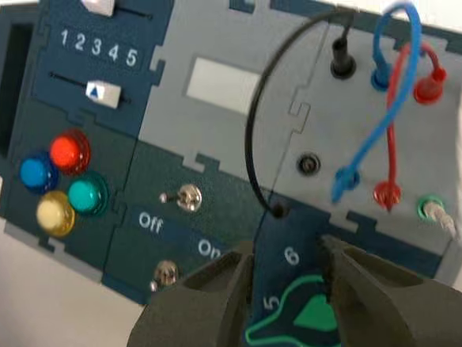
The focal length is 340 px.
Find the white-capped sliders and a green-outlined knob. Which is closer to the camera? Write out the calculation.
White-capped sliders: pixel (104, 94), depth: about 21.2 cm
Green-outlined knob: pixel (316, 314), depth: about 17.5 cm
Depths: 17.5 < 21.2
Closer: green-outlined knob
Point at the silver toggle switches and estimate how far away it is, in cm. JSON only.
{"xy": [189, 198], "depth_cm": 21.0}
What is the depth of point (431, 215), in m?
0.160
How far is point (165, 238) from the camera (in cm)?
22.2
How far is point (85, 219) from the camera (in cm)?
24.0
